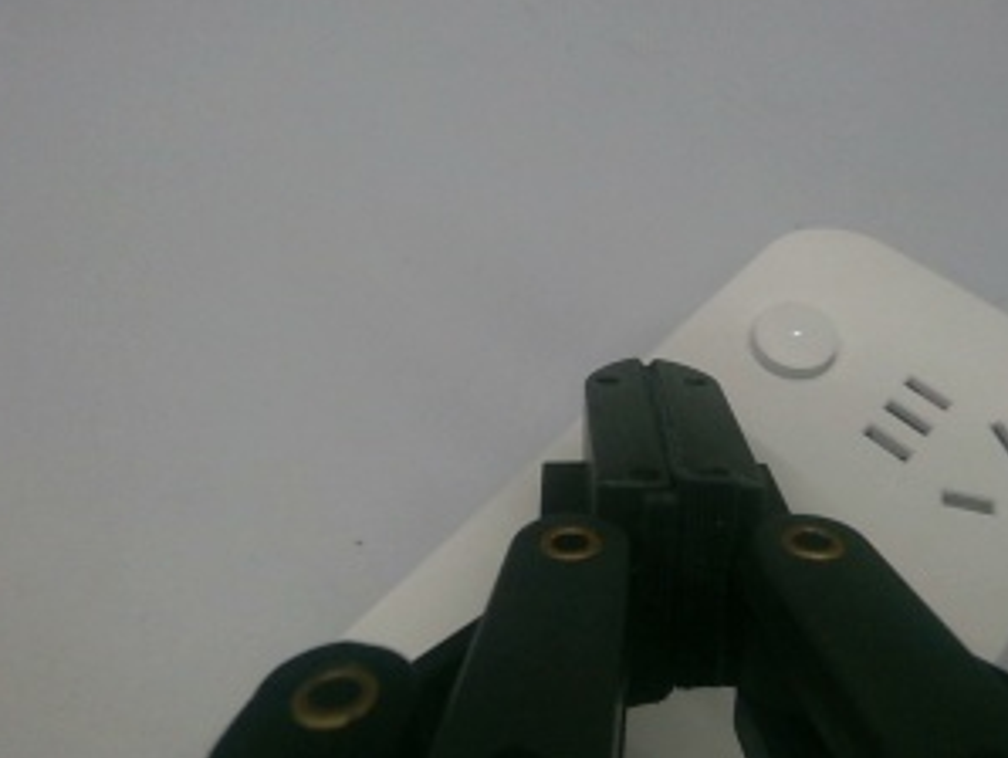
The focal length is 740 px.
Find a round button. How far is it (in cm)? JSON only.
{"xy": [789, 336], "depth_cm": 13.1}
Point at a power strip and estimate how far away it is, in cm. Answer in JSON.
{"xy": [931, 421], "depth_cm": 12.3}
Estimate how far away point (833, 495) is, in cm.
11.6
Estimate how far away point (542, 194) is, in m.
0.20
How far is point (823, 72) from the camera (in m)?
0.23
